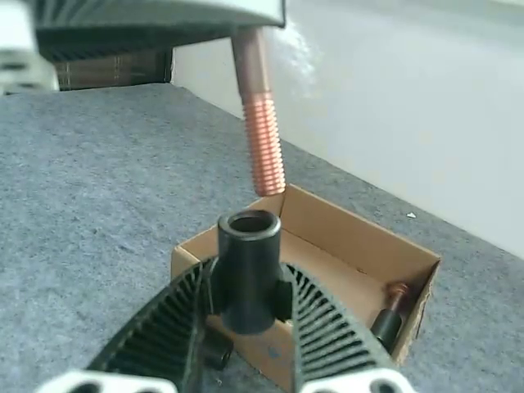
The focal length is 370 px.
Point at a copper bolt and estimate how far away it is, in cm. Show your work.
Location: (248, 41)
Edge pixels: (245, 30), (271, 194)
Apparent size = √((271 − 245)² + (194 − 30)²) = 166 px
True size ≈ 4.7 cm
Distance = focal length × true size / apparent size = 370 × 4.7 / 166 = 10.5 cm
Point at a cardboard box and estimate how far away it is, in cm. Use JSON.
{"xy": [352, 254], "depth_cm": 34.2}
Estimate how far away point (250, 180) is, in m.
0.462
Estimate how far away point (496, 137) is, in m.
0.399
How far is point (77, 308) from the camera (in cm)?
25.9
